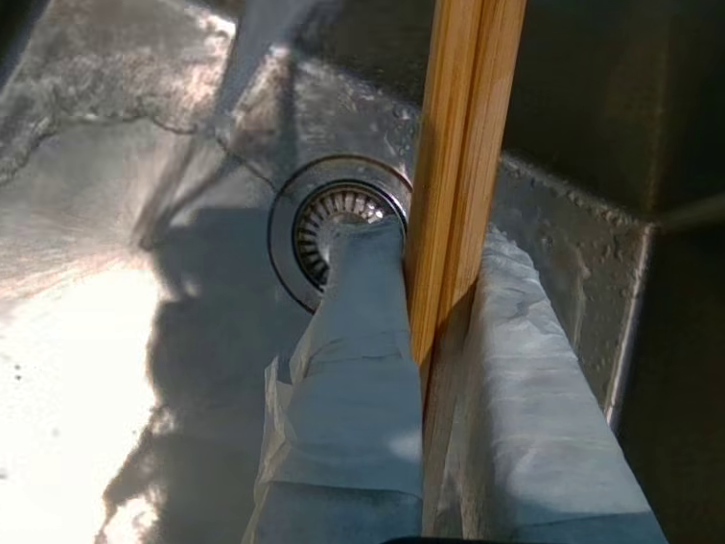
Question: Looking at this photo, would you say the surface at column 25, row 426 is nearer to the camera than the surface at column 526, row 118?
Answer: Yes

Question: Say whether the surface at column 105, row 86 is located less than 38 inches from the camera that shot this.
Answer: Yes

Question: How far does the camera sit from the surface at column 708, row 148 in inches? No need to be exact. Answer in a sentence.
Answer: The surface at column 708, row 148 has a depth from the camera of 16 inches.

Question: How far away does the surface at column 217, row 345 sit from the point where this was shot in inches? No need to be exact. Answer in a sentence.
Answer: The surface at column 217, row 345 has a depth from the camera of 16 inches.

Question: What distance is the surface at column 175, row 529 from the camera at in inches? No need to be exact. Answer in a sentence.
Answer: The surface at column 175, row 529 appears at a camera distance of 15 inches.

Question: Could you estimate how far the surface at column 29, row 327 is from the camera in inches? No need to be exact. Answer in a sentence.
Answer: From the lens, the surface at column 29, row 327 is about 15 inches away.

